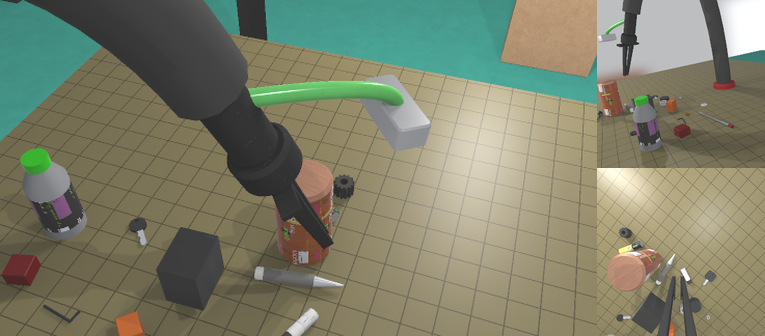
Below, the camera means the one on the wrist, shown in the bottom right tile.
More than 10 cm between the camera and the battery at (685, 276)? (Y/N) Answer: Y
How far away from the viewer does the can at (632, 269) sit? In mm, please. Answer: I'd estimate 138 mm.
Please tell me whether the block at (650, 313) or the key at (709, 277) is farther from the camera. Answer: The key is further.
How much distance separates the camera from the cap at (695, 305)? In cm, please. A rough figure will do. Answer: Maybe 25 cm.
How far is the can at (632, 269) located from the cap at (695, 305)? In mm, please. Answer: Approximately 211 mm.
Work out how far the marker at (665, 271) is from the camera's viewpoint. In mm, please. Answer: Estimated at 248 mm.
